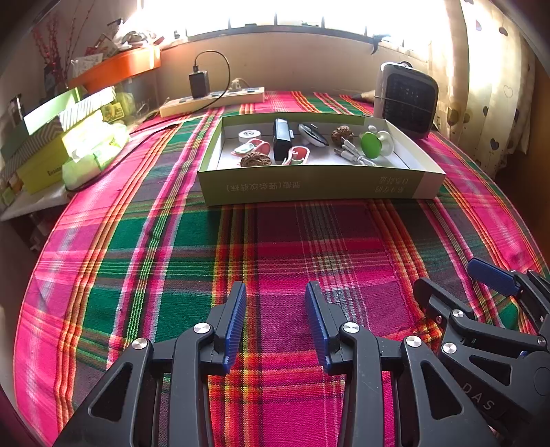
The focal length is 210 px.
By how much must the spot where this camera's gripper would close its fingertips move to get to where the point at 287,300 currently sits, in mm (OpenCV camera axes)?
(8, 5, -7)

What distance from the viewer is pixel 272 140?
0.846 feet

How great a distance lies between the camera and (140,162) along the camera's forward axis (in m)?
0.249

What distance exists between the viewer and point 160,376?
0.201 feet

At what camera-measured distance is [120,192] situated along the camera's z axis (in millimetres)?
204

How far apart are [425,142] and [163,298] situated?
0.460 metres

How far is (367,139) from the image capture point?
213mm

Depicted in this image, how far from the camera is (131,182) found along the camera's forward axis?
217 millimetres

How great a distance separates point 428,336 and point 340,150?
22.1 cm

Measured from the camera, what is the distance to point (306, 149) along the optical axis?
20.6cm

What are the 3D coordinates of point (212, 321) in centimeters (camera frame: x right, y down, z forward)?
(-2.7, 3.8, 8.3)

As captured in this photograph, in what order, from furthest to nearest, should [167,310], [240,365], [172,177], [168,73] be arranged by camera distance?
[168,73], [172,177], [167,310], [240,365]

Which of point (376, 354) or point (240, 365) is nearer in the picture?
point (376, 354)

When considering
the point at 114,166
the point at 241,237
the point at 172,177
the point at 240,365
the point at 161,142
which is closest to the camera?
the point at 240,365

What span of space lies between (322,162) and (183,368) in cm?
22.3

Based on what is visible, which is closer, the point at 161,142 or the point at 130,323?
the point at 130,323

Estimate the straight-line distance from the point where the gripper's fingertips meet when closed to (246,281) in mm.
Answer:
19

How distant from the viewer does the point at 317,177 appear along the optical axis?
16.0cm

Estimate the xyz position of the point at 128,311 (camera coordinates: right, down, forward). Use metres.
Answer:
(-0.102, 0.054, 0.115)

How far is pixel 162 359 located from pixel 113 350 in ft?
0.260

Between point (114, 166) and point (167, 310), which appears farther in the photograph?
point (114, 166)

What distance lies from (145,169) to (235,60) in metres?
0.491

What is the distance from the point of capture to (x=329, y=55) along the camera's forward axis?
0.451 meters

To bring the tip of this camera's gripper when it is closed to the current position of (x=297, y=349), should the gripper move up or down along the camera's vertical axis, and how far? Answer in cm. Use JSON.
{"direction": "down", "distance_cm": 2.9}

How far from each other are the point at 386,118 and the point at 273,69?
0.407 m

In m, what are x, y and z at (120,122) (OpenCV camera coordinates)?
(-0.424, -0.305, 0.408)

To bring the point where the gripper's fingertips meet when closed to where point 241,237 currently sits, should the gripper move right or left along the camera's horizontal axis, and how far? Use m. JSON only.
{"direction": "left", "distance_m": 0.024}
